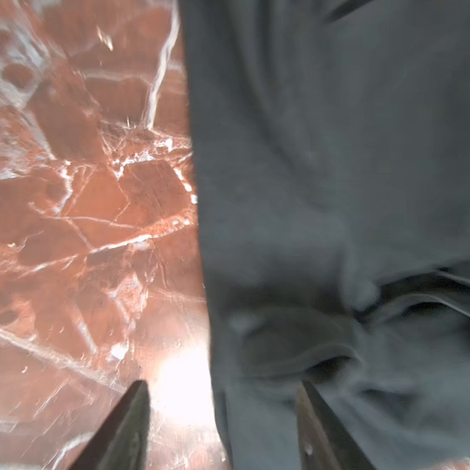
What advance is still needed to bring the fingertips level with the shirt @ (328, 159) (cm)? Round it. 14
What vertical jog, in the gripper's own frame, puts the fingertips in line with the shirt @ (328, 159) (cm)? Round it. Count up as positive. 4
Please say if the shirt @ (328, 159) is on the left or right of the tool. right
